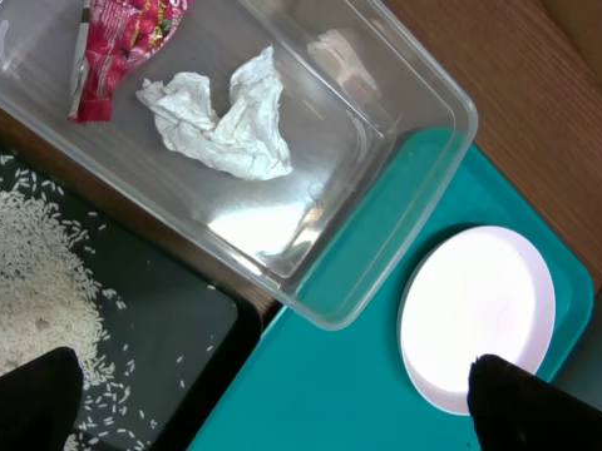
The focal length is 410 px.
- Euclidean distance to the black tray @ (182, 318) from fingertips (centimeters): 25
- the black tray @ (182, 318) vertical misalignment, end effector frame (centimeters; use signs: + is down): 14
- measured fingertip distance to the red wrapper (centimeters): 27
